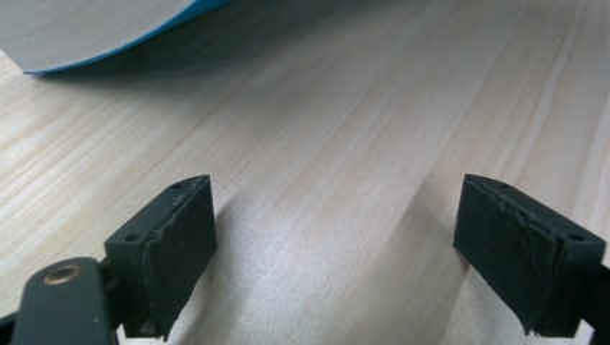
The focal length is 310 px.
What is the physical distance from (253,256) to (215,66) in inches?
3.61

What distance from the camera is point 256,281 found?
0.101 metres

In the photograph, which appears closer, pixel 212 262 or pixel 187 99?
pixel 212 262

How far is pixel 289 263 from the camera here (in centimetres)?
10.3

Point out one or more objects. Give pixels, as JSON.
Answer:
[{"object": "book", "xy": [92, 33]}]

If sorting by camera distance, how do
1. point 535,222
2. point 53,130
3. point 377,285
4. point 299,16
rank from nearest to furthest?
point 535,222, point 377,285, point 53,130, point 299,16

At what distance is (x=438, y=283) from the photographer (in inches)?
3.93

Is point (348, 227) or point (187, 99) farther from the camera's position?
point (187, 99)

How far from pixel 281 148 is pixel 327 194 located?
0.088 feet

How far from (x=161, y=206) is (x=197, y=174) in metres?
0.045

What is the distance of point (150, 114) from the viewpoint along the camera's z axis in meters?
0.133

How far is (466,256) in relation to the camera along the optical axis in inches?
3.69

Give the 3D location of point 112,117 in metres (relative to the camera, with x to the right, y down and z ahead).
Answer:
(-0.082, -0.024, 0.132)

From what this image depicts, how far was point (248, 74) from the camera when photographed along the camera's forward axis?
14.4cm

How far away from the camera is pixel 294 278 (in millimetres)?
101

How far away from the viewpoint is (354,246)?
4.17 inches

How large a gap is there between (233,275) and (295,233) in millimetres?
24

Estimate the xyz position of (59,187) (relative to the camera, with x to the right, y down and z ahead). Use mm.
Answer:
(-93, 6, 117)
